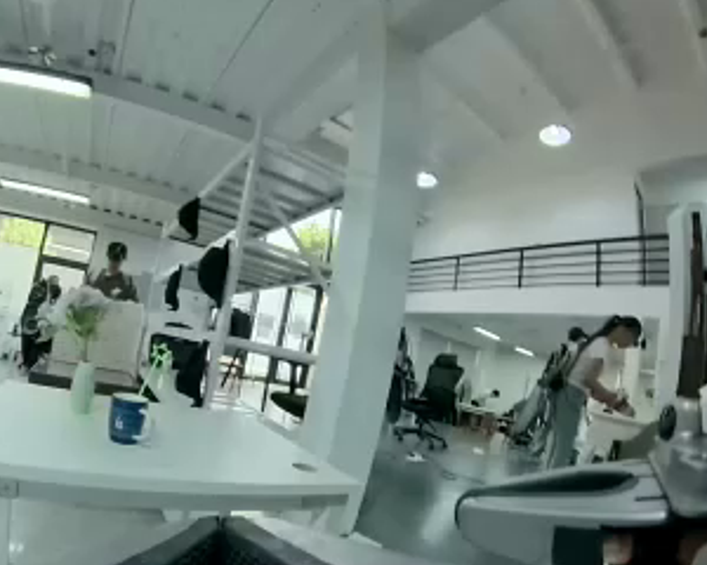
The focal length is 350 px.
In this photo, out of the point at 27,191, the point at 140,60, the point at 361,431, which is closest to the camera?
the point at 361,431

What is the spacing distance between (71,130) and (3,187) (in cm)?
176.9

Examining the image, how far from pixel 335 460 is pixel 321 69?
253.8 centimetres

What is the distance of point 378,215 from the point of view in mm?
1677

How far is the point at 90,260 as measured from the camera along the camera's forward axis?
425.8 centimetres

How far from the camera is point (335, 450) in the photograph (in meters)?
1.426

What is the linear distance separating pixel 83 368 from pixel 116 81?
2.991m

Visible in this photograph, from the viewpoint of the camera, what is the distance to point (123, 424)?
1.849 feet

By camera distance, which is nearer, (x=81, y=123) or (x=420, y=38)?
(x=420, y=38)

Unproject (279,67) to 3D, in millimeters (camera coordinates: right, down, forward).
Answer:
(-468, -1694, 2641)

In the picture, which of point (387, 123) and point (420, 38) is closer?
point (387, 123)

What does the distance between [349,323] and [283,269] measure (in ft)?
2.274

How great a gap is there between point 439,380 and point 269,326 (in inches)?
108.56

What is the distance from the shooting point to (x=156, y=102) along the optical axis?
2706mm

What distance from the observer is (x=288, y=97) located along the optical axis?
285.7 cm

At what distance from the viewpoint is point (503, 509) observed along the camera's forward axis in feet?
0.518

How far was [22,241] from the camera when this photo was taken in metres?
3.630

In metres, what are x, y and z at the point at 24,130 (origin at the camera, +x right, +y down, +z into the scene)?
(-3.737, -2.121, 3.065)

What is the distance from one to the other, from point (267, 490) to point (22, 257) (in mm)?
5369

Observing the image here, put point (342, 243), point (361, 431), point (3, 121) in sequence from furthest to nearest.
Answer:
1. point (3, 121)
2. point (342, 243)
3. point (361, 431)

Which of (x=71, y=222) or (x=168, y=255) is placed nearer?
(x=168, y=255)

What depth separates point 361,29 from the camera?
85.27 inches

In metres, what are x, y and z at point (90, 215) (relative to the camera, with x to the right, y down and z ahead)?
(-3.724, -1.162, 4.323)
